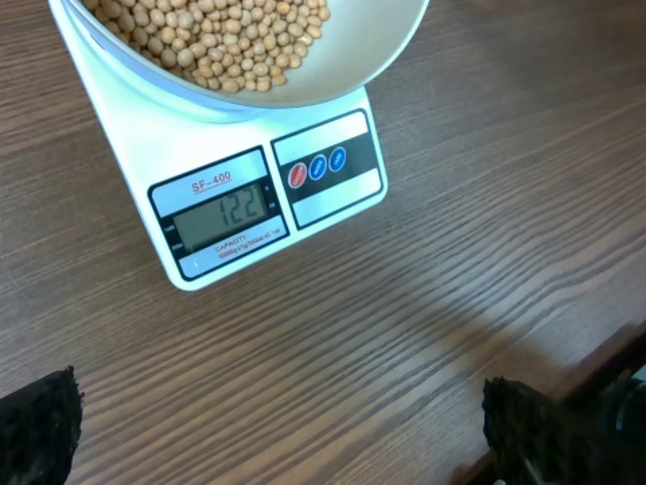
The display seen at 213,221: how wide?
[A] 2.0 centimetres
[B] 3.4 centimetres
A
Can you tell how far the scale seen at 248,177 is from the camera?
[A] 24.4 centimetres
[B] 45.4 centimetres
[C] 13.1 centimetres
A
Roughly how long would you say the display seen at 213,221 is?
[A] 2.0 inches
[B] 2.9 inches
A
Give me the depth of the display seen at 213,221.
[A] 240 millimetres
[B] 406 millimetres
A
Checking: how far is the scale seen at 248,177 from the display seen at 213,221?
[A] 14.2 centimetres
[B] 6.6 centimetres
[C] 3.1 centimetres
C
